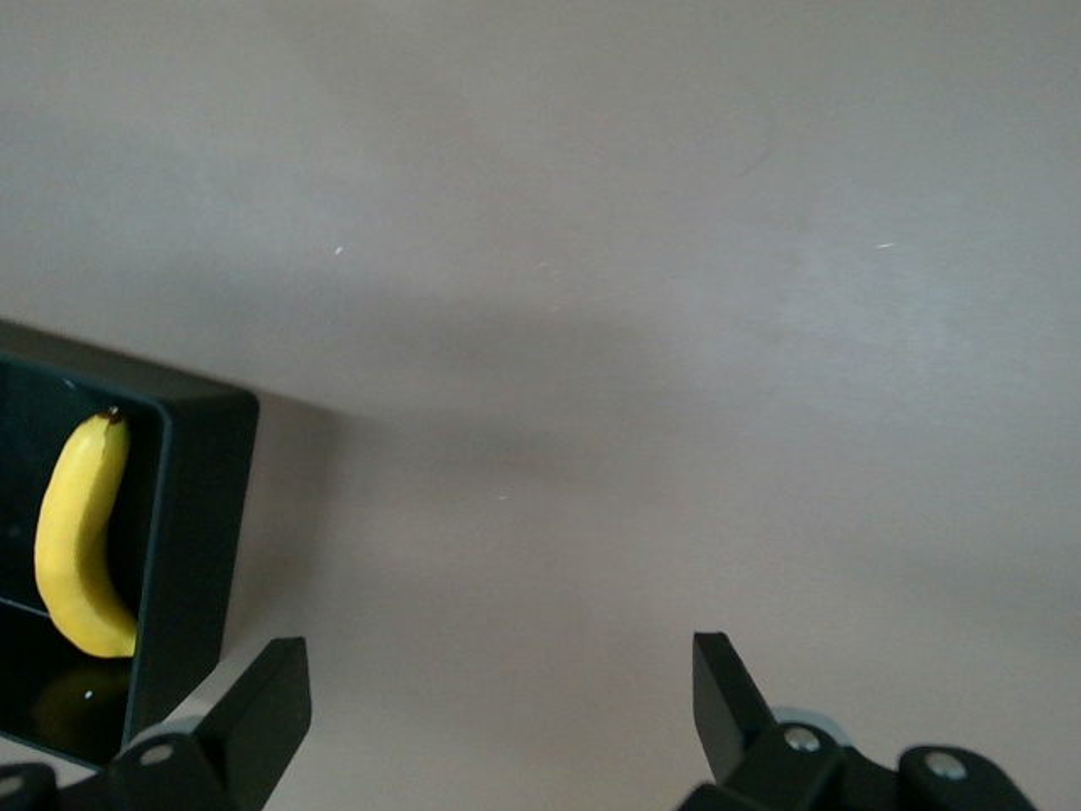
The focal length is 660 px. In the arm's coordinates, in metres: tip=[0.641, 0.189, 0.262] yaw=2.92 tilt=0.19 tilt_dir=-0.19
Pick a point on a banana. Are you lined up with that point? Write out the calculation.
Banana: pixel (88, 612)
Where the gripper would land: (601, 450)
Offset right in the picture ≈ -0.361 m
Offset up in the picture ≈ -0.115 m
Picture right, in the arm's axes = (cos(yaw), sin(yaw)) = (cos(2.92), sin(2.92)) = (-0.976, 0.220)
Picture up, in the arm's axes = (-sin(yaw), cos(yaw)) = (-0.220, -0.976)
Move = offset right · picture right + offset up · picture up = -0.361 · (-0.976, 0.220) + (-0.115) · (-0.220, -0.976) = (0.378, 0.033) m
Goal = tip + move = (0.641, 0.189) + (0.378, 0.033) = (1.019, 0.222) m
Distance to move = √(0.378² + 0.033²) = 0.379 m
Lined up (within 0.02 m)? 0.379 ≥ 0.02, so no
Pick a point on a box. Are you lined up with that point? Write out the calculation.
Box: pixel (73, 705)
Where the gripper would land: (601, 450)
Offset right in the picture ≈ -0.354 m
Offset up in the picture ≈ -0.170 m
Picture right, in the arm's axes = (cos(yaw), sin(yaw)) = (cos(2.92), sin(2.92)) = (-0.976, 0.220)
Picture up, in the arm's axes = (-sin(yaw), cos(yaw)) = (-0.220, -0.976)
Move = offset right · picture right + offset up · picture up = -0.354 · (-0.976, 0.220) + (-0.170) · (-0.220, -0.976) = (0.383, 0.088) m
Goal = tip + move = (0.641, 0.189) + (0.383, 0.088) = (1.024, 0.277) m
Distance to move = √(0.383² + 0.088²) = 0.393 m
Lined up (within 0.02 m)? 0.393 ≥ 0.02, so no
